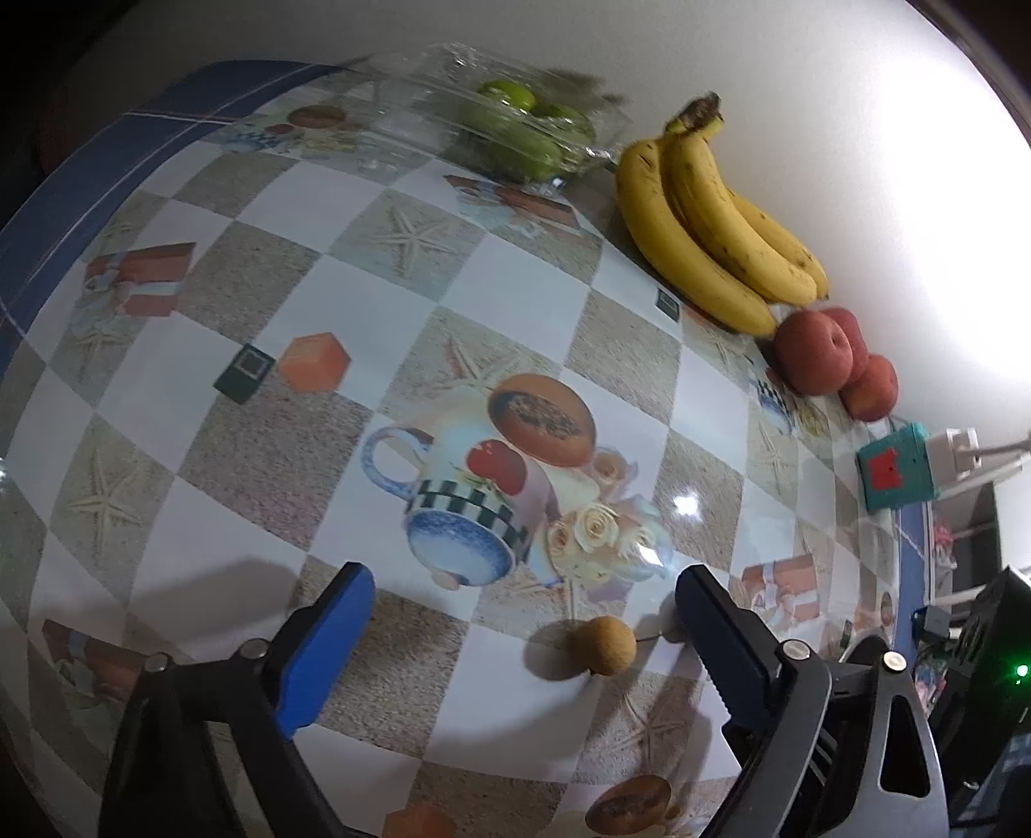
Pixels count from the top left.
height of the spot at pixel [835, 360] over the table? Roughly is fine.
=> 48 mm
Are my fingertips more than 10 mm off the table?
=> yes
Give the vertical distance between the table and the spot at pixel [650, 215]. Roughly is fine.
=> 30 mm
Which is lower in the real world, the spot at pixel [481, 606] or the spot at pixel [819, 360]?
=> the spot at pixel [481, 606]
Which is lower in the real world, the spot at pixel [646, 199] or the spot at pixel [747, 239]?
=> the spot at pixel [646, 199]
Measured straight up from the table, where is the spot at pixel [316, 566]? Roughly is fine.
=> 0 mm
